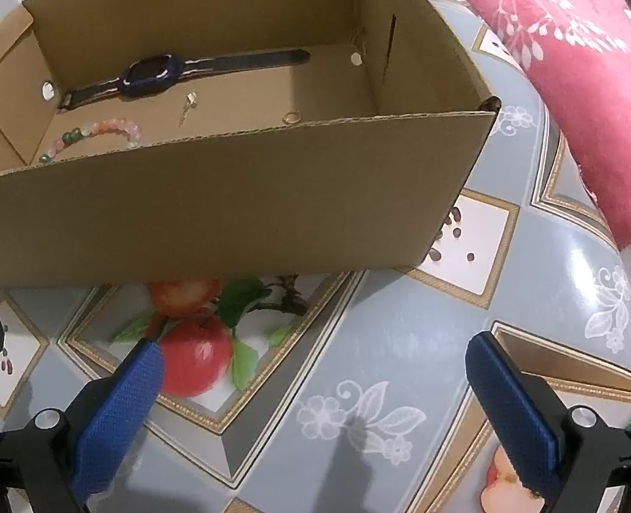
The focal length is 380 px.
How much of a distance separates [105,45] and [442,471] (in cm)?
39.1

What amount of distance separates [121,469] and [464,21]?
433 mm

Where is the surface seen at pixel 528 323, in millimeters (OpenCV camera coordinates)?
(114, 37, 175)

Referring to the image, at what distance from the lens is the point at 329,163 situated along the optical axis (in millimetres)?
110

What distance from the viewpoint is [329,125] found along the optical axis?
9.5 cm

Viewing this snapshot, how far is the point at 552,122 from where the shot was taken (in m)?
0.226

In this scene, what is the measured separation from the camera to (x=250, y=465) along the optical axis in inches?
6.14

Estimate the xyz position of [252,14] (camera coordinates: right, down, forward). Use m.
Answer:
(-0.051, -0.195, 0.255)

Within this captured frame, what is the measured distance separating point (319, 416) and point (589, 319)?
0.508 feet

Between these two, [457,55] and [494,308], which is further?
[494,308]

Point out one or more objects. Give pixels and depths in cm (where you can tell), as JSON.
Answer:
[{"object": "ring", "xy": [291, 116]}, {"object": "bead bracelet", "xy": [96, 129]}, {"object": "small gold pendant", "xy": [189, 105], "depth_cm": 25.9}, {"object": "watch", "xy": [149, 77], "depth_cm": 25.9}, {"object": "table", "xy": [377, 321], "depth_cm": 18.6}, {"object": "box", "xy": [194, 212], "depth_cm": 12.9}]

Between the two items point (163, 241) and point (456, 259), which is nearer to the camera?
point (163, 241)

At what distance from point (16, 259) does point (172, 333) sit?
99mm

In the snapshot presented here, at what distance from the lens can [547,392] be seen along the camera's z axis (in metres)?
0.072

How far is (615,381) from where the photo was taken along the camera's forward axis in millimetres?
146

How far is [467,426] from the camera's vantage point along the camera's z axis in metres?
0.159

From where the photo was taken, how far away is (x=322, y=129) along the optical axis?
9.5 cm

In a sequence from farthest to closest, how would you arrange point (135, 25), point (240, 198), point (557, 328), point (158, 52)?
point (158, 52)
point (135, 25)
point (557, 328)
point (240, 198)
